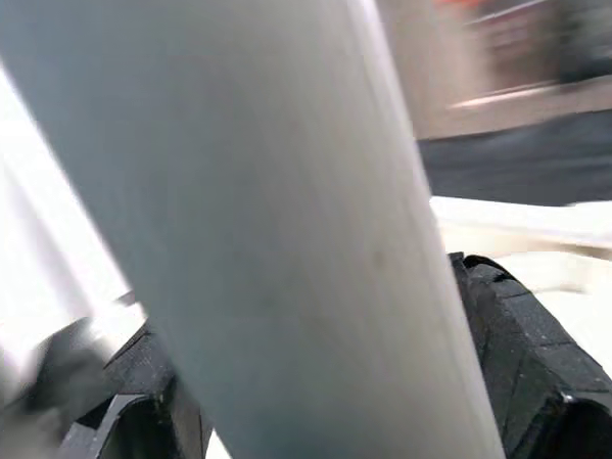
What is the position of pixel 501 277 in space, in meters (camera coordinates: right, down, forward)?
(0.038, 0.009, 0.081)

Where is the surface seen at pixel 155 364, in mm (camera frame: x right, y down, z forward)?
(-25, 22, 68)

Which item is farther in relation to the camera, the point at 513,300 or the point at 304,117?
the point at 513,300

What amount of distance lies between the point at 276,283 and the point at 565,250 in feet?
1.034

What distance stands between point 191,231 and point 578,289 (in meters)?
0.307

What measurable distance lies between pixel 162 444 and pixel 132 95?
53 mm

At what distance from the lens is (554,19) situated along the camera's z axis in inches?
35.04

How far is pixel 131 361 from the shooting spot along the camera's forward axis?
0.226 feet

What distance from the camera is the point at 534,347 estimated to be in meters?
0.064

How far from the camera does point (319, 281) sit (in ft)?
0.179

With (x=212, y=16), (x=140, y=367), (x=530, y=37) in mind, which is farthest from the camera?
(x=530, y=37)

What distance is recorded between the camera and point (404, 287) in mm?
58

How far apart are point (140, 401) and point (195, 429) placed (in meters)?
0.014

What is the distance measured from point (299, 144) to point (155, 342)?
46 mm

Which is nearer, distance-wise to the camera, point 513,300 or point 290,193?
point 290,193

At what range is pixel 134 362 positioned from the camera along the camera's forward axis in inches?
2.70

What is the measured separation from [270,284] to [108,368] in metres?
0.035

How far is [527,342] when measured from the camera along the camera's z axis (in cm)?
6.5

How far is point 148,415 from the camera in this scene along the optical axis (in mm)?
63

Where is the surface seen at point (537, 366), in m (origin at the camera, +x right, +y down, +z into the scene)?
(0.035, 0.021, 0.063)

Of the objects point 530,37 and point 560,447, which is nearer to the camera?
point 560,447

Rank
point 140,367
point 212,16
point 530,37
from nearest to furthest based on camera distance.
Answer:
point 212,16 < point 140,367 < point 530,37

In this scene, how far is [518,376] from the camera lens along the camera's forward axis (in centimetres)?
6.6
